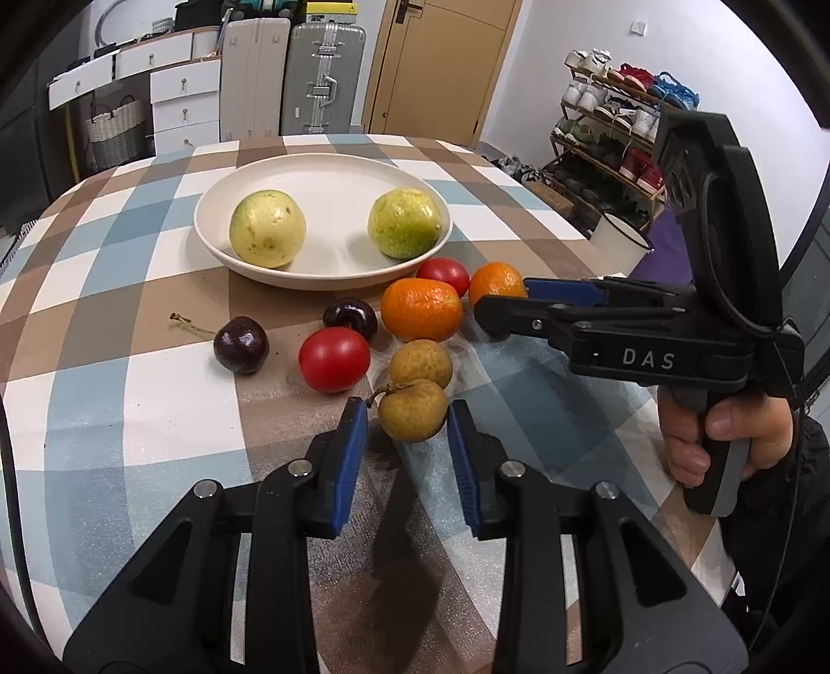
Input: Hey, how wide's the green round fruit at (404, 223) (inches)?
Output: 2.2 in.
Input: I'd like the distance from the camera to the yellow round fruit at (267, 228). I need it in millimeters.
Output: 182 mm.
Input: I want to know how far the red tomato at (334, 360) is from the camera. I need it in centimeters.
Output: 15.2 cm.
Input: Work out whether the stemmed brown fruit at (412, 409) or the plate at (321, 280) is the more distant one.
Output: The plate.
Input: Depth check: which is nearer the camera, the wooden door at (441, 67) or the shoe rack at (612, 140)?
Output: The shoe rack.
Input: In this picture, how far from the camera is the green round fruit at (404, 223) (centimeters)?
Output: 21.8 cm.
